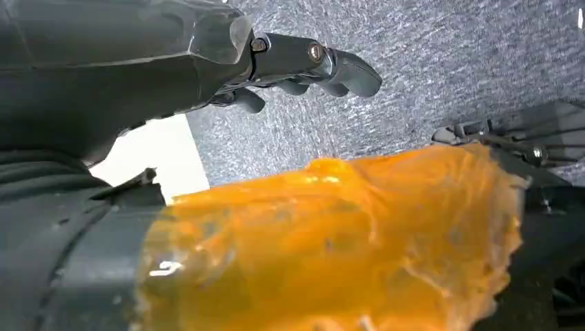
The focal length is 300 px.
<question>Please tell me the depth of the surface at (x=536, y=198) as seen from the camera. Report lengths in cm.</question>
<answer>It's 19.0cm away.</answer>
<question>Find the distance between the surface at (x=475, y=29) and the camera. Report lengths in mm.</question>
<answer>I'd estimate 471mm.</answer>
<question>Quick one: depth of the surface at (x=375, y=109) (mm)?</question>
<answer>Approximately 635mm.</answer>
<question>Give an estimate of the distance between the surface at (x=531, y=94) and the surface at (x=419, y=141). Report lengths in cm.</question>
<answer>Best guess: 19.0cm.</answer>
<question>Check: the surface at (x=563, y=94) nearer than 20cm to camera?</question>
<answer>No.</answer>
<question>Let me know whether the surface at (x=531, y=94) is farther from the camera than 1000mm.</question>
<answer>No.</answer>
